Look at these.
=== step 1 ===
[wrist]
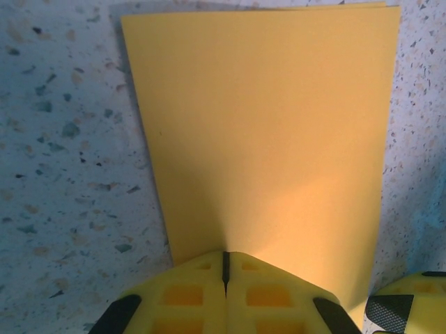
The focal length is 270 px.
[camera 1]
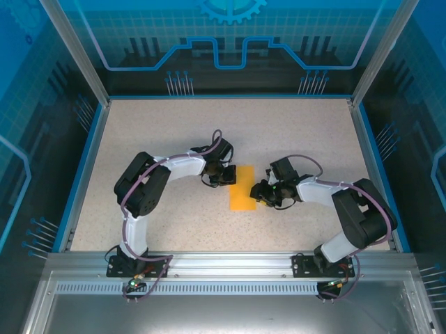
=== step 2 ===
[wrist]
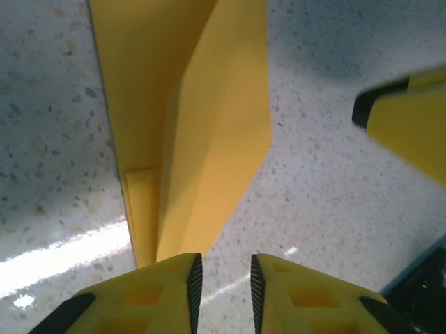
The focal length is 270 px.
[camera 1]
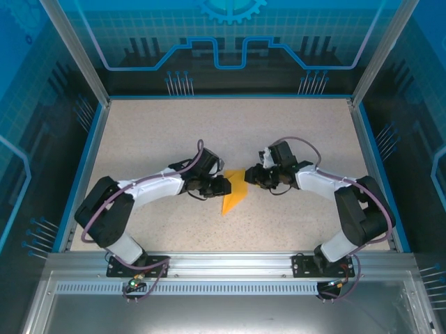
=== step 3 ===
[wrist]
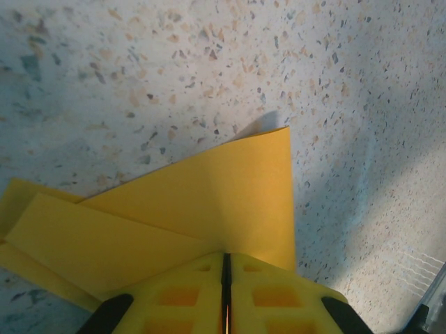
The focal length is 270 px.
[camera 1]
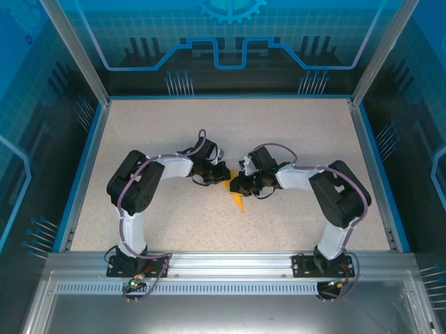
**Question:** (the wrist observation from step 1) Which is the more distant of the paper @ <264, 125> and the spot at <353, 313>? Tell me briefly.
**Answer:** The spot at <353, 313>, by depth.

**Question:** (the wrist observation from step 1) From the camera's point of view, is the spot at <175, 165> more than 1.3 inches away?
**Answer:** Yep

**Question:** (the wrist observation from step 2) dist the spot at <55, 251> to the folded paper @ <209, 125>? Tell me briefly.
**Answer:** They're about 3.6 inches apart.

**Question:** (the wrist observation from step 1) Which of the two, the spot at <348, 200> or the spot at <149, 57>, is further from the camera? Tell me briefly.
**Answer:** It would be the spot at <348, 200>.

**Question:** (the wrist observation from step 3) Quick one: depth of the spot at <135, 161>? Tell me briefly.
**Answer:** Approximately 2.6 inches.

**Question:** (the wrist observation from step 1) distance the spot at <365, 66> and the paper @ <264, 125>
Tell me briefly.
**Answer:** Close to 1.9 inches.

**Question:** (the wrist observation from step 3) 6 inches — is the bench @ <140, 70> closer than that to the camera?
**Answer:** Yep

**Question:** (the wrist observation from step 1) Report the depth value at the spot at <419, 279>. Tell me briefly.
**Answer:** That's 6.1 inches.

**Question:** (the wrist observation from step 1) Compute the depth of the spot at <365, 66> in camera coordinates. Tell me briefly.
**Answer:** 3.9 inches or so.

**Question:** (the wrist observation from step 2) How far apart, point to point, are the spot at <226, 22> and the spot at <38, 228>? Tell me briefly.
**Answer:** Somewhere around 5.0 inches.

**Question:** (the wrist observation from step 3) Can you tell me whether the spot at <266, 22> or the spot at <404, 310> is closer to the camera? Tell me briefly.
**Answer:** It's the spot at <266, 22>.

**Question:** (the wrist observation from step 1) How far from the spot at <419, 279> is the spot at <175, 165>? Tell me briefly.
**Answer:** Close to 6.4 inches.

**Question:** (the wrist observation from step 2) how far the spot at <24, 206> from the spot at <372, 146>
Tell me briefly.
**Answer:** roughly 9.9 inches

